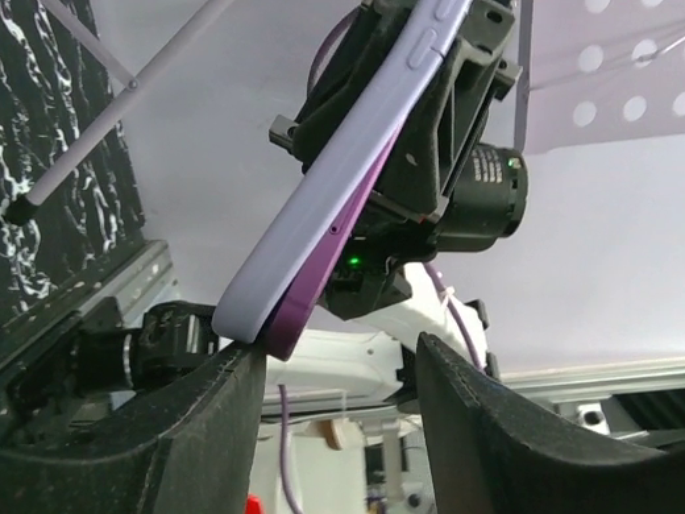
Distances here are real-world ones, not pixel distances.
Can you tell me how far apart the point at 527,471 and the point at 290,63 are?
67.7cm

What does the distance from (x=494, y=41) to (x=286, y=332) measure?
0.517 feet

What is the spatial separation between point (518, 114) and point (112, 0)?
20.80 inches

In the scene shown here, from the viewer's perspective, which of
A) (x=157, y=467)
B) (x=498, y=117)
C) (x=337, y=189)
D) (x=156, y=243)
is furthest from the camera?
(x=156, y=243)

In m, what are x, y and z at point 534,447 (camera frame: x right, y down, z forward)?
(0.026, 0.025, 0.067)

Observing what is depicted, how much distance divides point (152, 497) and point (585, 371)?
2.891 ft

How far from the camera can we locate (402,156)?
17.2 cm

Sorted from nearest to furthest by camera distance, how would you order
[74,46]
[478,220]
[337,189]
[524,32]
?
[337,189] < [478,220] < [524,32] < [74,46]

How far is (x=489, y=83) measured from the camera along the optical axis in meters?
0.217

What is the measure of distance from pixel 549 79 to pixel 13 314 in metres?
0.478

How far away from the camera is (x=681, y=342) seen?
0.814 m

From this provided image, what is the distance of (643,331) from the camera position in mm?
809

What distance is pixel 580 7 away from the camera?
390 millimetres

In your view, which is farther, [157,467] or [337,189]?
[337,189]

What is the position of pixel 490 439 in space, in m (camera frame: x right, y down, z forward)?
(0.022, 0.027, 0.075)

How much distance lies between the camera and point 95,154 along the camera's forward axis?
60.4 cm

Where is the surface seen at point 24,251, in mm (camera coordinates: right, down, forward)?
(-281, -5, 454)

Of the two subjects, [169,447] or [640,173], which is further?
[640,173]

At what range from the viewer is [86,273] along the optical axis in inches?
21.77

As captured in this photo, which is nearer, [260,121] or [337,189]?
[337,189]

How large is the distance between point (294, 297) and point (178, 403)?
0.043 metres

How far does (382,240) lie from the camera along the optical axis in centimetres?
32.8

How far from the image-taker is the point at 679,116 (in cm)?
43.4
